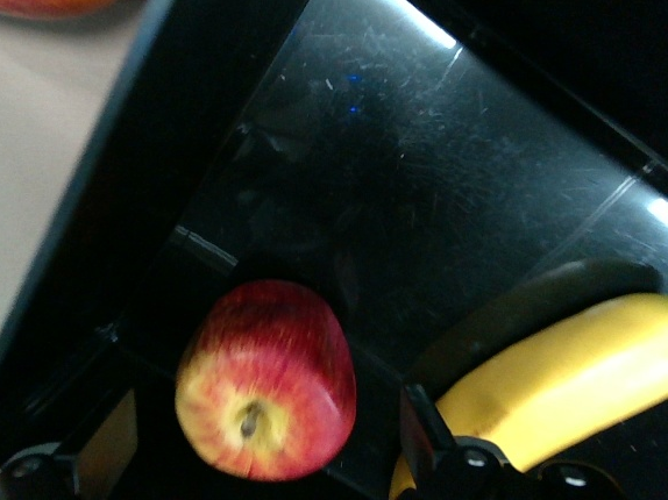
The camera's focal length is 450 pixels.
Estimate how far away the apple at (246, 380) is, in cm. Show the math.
Actual size ≈ 6.6 cm
Edge pixels: (177, 380), (354, 380)
Apparent size = 354 − 177 = 177 px
Distance from the camera = focal length × actual size ÷ apparent size = 450 × 6.6 ÷ 177 = 16.8 cm
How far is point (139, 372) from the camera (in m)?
0.228
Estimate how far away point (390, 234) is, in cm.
19.6
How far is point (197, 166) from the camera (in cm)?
18.3
